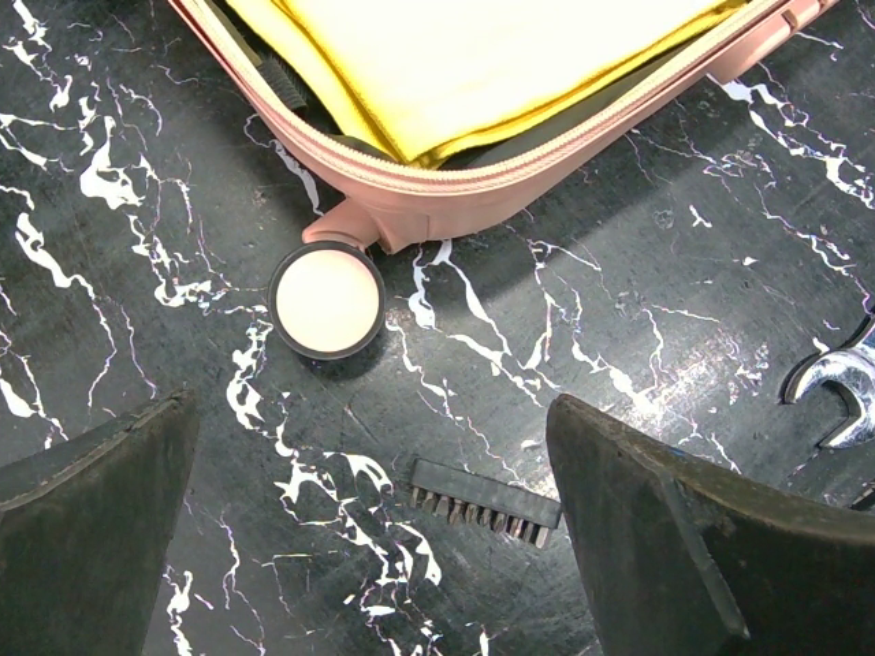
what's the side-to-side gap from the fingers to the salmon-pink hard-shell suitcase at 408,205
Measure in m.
0.013 m right

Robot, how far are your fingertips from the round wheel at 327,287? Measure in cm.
12.4 cm

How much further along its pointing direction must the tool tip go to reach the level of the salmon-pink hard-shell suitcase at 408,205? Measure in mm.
96 mm

